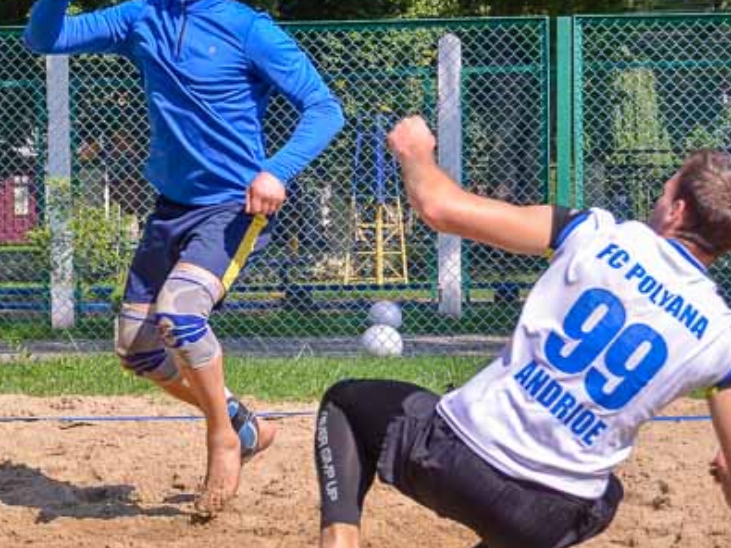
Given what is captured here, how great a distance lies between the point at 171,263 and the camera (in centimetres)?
646

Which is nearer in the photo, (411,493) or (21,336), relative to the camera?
(411,493)

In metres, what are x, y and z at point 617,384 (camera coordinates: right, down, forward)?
(0.62, 0.27, 4.14)

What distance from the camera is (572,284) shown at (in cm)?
412

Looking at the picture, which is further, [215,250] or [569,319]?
[215,250]

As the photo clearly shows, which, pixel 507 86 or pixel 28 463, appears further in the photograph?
pixel 507 86

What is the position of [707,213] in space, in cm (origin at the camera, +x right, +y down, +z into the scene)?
(85, -15, 416)

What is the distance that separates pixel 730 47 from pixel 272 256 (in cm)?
461

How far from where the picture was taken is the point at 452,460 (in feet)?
14.2

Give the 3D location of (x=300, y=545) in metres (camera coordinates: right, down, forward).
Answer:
(-0.24, 0.98, 5.99)

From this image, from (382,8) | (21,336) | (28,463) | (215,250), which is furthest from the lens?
(382,8)

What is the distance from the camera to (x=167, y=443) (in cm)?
803

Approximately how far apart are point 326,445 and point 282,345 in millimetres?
8229

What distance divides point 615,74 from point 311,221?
9.34ft

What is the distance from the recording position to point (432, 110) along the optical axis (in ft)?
46.2

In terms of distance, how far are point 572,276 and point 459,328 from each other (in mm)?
8767

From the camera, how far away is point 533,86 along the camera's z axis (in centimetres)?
1378

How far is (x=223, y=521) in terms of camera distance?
645cm

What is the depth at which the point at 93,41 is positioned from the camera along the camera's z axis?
6.49 m

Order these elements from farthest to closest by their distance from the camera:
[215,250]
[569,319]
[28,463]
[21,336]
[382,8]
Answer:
[382,8]
[21,336]
[28,463]
[215,250]
[569,319]

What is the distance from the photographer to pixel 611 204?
14.1 meters

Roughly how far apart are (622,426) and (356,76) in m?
9.48

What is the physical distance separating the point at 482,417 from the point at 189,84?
256 centimetres
